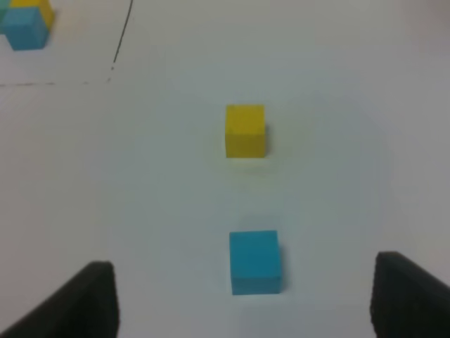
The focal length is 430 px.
Which is the shorter reach from the fingertips, the yellow cube at (246, 124) or the sky-blue block at (255, 260)?
Answer: the sky-blue block
